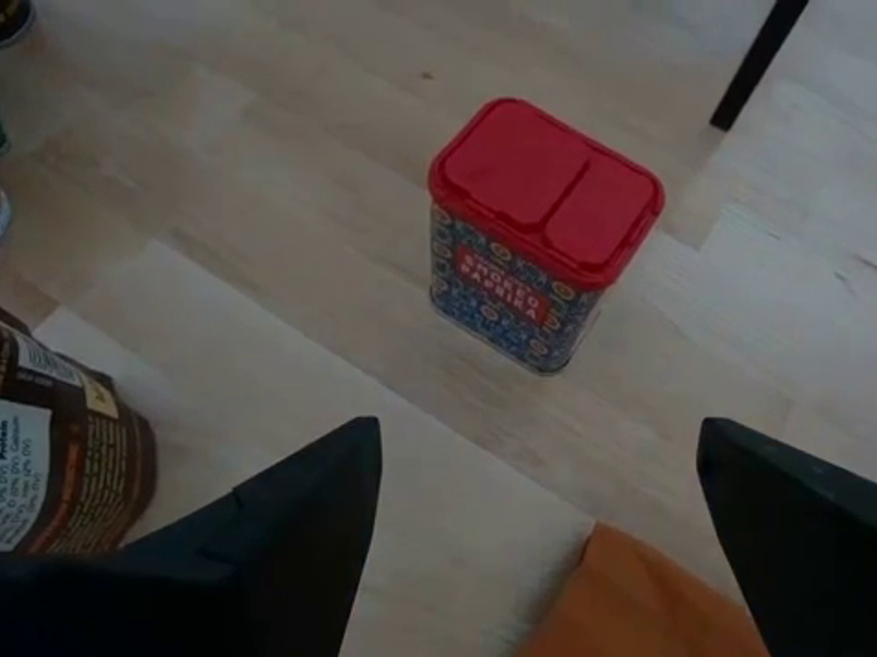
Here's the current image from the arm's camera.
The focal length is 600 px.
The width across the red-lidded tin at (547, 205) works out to 6.5 cm.
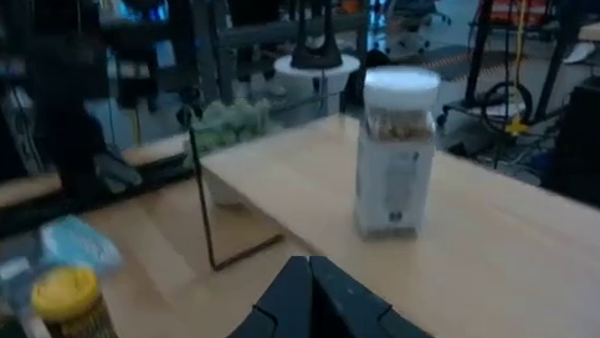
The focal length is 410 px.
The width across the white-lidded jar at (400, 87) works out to 4.6 cm.
